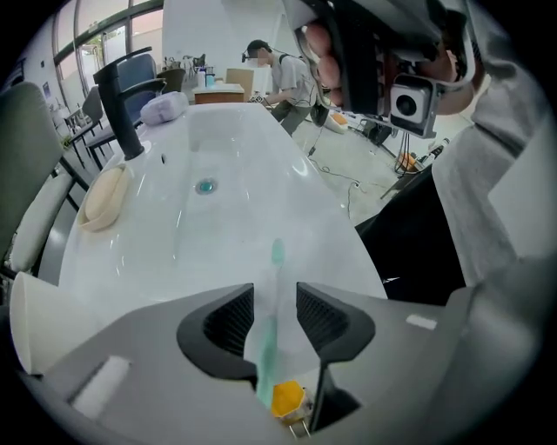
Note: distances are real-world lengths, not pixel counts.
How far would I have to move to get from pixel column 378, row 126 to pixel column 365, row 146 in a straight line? Around 0.85 metres.
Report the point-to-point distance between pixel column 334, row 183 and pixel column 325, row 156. My estimate is 0.62 metres.
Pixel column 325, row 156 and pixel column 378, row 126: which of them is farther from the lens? I think pixel column 378, row 126.
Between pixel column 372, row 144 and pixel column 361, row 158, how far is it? Somewhere around 1.28 metres.
